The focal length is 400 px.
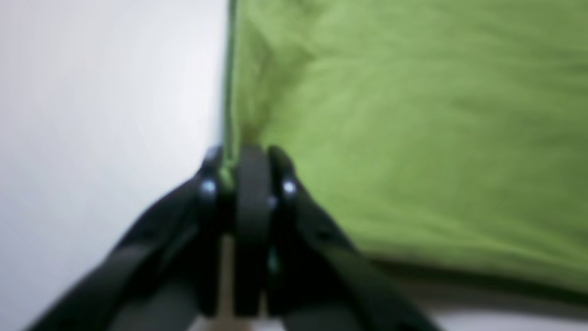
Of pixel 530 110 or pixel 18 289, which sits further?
pixel 530 110

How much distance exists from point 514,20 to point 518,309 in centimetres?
14.0

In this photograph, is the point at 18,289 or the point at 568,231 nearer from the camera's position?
the point at 18,289

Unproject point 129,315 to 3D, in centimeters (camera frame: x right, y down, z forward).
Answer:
(-2.7, 2.5, 6.2)

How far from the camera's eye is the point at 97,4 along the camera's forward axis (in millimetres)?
176

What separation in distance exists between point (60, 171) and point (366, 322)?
135 millimetres

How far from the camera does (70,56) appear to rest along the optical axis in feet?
0.541

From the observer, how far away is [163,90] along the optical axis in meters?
0.167

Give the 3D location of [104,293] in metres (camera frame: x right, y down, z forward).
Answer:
(-0.031, 0.021, 0.061)

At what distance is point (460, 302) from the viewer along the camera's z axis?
0.542 ft

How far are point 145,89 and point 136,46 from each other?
0.021m

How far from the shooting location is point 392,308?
0.221 feet

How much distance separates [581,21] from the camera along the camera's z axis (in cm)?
22.6

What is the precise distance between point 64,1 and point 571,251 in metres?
0.241

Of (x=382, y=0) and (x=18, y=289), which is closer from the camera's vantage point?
(x=18, y=289)

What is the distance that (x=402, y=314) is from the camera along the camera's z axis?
67mm

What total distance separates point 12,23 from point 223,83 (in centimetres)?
9.8

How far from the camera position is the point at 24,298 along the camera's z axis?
131mm

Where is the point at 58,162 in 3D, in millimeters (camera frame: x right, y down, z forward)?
(-93, -1, 149)

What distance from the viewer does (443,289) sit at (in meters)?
0.165

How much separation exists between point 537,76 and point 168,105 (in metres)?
0.171
